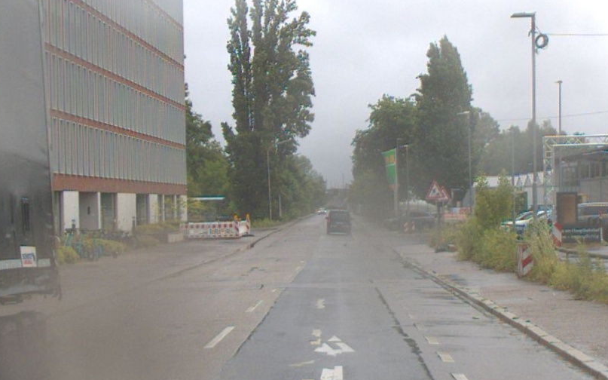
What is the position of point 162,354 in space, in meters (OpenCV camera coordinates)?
(-1.53, 1.71, 13.25)

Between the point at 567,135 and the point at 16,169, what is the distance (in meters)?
29.8

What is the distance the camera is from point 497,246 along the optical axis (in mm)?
36575

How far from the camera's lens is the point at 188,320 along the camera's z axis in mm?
18100

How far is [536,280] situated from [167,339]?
14.1 m

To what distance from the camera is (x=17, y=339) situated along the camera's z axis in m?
7.56

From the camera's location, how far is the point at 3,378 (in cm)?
732

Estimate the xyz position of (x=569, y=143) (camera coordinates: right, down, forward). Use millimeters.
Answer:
(7684, -1281, 34880)

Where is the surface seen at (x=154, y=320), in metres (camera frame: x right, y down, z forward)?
(-2.25, 1.88, 18.48)

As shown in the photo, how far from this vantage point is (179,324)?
17.7m

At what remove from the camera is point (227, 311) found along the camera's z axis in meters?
19.5

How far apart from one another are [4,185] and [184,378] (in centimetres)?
474

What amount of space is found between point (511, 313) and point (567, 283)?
5629 millimetres

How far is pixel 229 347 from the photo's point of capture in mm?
14033

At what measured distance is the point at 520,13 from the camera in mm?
30442

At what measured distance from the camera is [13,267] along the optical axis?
7012mm
